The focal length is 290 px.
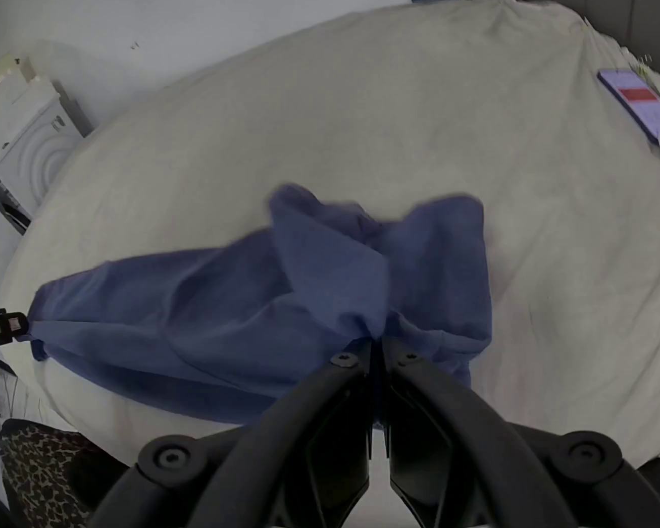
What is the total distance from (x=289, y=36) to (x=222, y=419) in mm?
1051

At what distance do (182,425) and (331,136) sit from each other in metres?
0.339

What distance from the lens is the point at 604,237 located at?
0.151 meters

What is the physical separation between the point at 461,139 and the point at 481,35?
0.343 meters

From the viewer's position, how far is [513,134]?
22.7cm

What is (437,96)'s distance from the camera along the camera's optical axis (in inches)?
11.63

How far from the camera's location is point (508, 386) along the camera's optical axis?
0.147 meters

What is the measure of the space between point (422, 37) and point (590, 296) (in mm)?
544

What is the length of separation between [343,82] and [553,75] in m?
0.321

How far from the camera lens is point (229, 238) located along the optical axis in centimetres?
28.9

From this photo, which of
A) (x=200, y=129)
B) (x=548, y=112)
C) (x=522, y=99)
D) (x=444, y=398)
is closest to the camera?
(x=444, y=398)

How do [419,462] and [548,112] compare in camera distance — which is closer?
[419,462]

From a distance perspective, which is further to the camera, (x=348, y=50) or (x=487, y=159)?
(x=348, y=50)

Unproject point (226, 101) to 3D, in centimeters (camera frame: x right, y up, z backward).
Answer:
(-22.6, 31.9, -50.7)

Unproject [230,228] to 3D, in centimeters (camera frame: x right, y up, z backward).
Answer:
(-10.7, 3.4, -29.6)

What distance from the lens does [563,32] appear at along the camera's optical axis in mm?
288

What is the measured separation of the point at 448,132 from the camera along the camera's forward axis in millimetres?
259

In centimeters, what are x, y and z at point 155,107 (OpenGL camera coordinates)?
(-61.0, 47.8, -76.0)

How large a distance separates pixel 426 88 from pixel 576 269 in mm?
294

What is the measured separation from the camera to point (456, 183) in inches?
8.95

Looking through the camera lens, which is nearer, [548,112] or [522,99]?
[548,112]

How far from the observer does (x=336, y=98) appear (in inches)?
14.41

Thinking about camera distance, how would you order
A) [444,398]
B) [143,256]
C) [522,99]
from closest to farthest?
[444,398], [522,99], [143,256]
